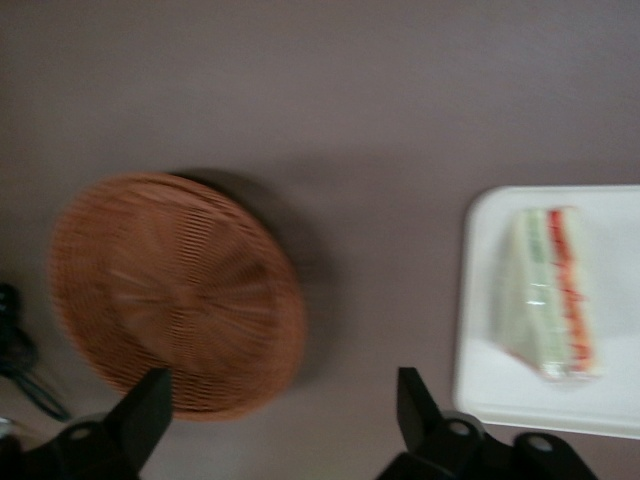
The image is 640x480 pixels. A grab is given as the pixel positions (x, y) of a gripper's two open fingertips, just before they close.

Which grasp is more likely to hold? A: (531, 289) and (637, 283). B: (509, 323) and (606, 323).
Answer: B

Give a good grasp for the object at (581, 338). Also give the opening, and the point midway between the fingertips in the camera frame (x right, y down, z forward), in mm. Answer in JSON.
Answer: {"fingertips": [[507, 302], [597, 305]], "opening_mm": 79, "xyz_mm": [219, 57, 370]}

